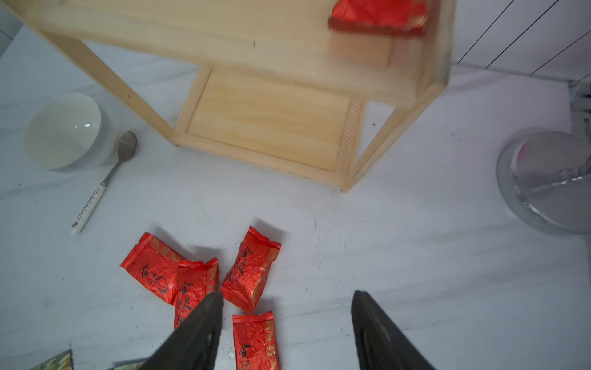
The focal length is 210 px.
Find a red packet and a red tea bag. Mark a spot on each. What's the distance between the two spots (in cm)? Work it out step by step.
Red packet: pixel (245, 280), depth: about 28.3 cm
Red tea bag: pixel (255, 342), depth: about 26.6 cm
Difference in the image plane: about 6.9 cm
Depth difference = 28.3 - 26.6 = 1.7 cm
Distance = sqrt(difference in the image plane^2 + depth difference^2) = sqrt(6.9^2 + 1.7^2) = 7.1 cm
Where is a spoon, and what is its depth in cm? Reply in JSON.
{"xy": [128, 141], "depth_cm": 37.0}
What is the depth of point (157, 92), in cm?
41.0
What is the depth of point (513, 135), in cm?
35.6
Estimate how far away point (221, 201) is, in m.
0.342
